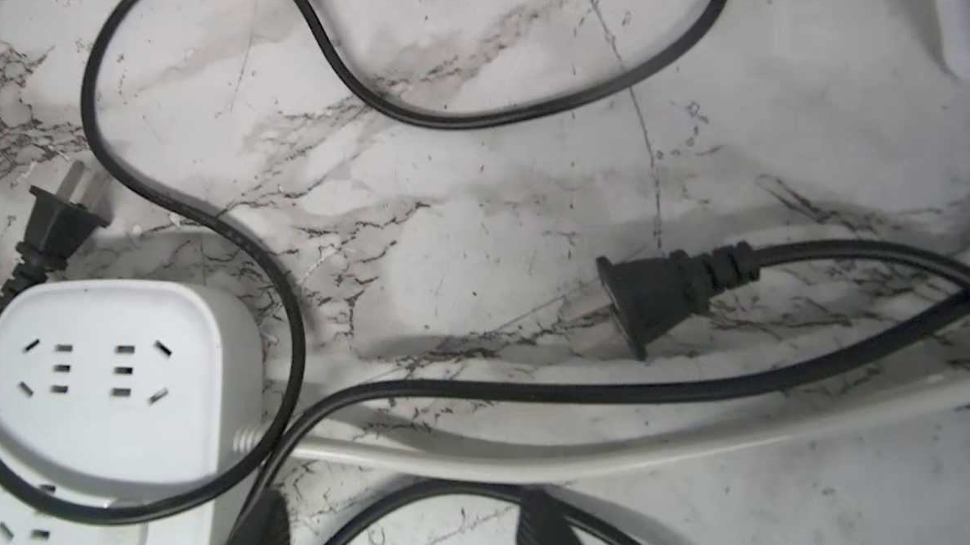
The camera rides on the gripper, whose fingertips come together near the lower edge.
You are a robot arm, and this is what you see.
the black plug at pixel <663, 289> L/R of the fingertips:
Right
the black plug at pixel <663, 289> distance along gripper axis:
0.06 m
